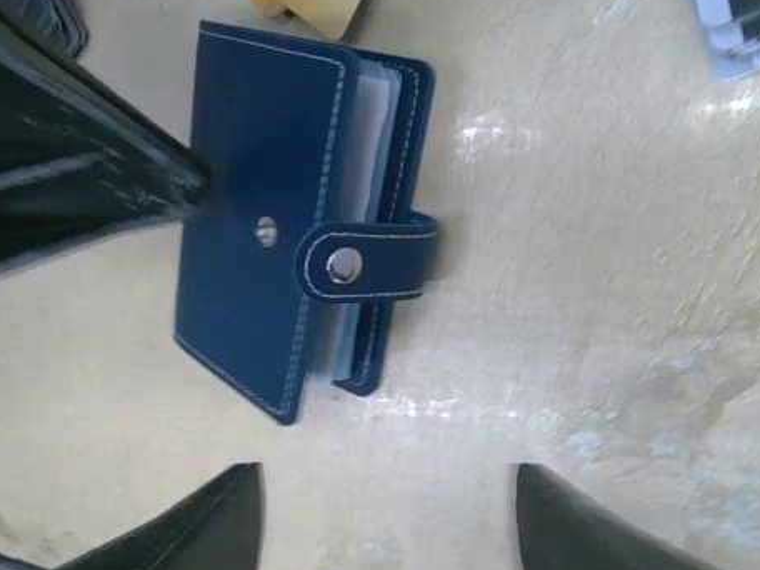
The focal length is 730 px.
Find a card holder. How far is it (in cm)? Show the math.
Position in the image: (282, 259)
Opposite edges: (294, 420), (325, 44)
Size in the image = sqrt((325 - 294)**2 + (420 - 44)**2) = 377 px
Actual size ~ 10.0 cm
Distance from the camera = focal length * actual size / size in the image = 730 * 10.0 / 377 = 19.4 cm
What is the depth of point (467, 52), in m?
0.195
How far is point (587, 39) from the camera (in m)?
0.180
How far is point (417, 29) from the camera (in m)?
0.200
